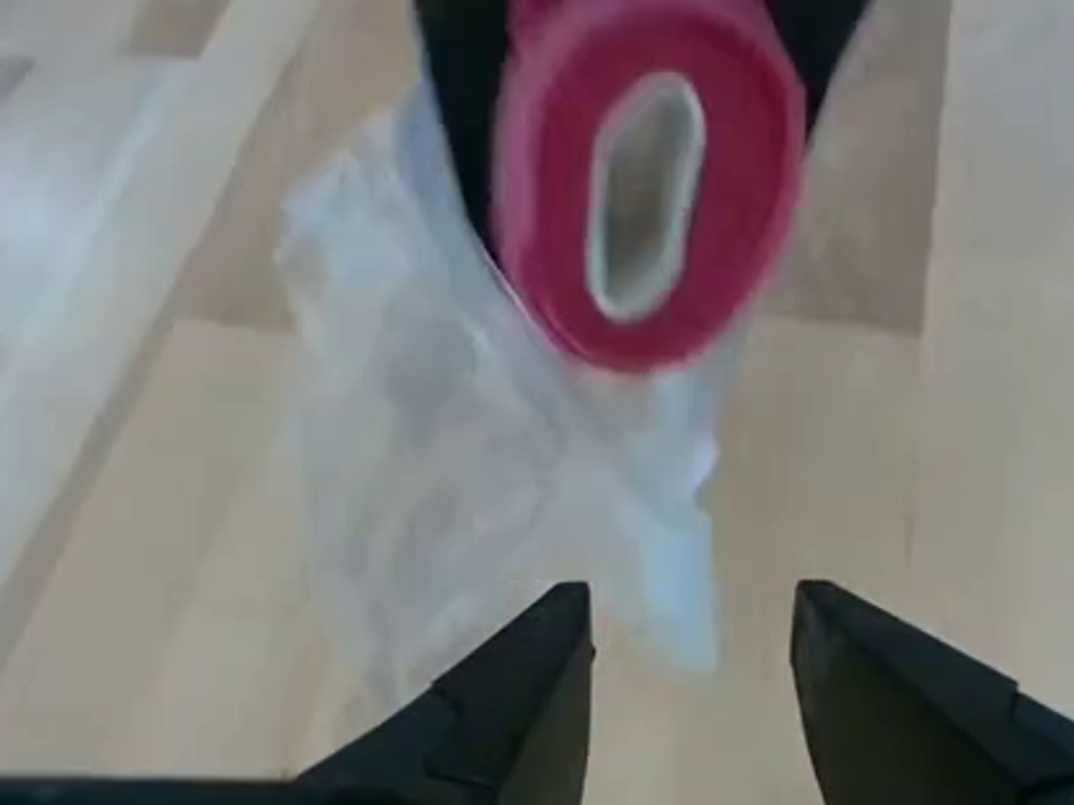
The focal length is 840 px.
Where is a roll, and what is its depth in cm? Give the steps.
Location: (653, 99)
Endpoints: (493, 186), (798, 186)
Span in pixels = 798 - 493 = 305 px
True span ~ 3.6 cm
Distance = focal length * true span / span in pixels = 840 * 3.6 / 305 = 9.9 cm
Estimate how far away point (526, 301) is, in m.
0.103
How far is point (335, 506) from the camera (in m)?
0.231
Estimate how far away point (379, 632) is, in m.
0.215
